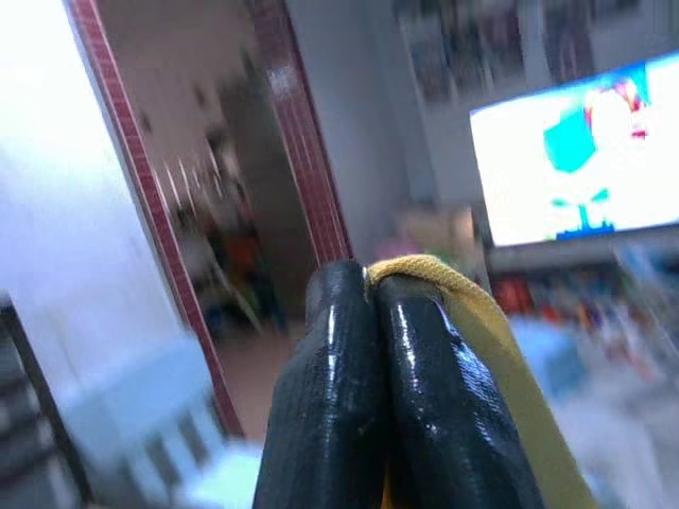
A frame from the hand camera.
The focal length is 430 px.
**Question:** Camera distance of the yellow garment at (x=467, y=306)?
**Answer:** approximately 10.0 centimeters

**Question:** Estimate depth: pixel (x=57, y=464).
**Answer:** approximately 85.3 centimeters

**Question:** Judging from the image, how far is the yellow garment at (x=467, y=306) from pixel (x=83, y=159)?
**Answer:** approximately 115.9 centimeters

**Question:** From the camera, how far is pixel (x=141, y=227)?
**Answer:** approximately 111.9 centimeters

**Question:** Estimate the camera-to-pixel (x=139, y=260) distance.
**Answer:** approximately 109.8 centimeters

